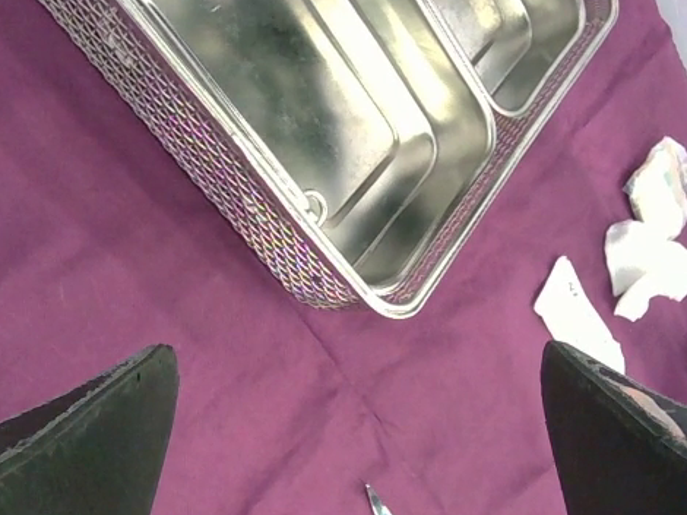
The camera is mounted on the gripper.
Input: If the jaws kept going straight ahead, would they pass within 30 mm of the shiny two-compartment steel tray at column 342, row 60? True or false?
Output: false
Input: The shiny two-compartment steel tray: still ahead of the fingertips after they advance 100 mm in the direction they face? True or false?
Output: true
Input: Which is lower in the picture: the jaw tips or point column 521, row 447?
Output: point column 521, row 447
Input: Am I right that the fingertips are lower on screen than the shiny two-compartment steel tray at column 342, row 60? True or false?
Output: true
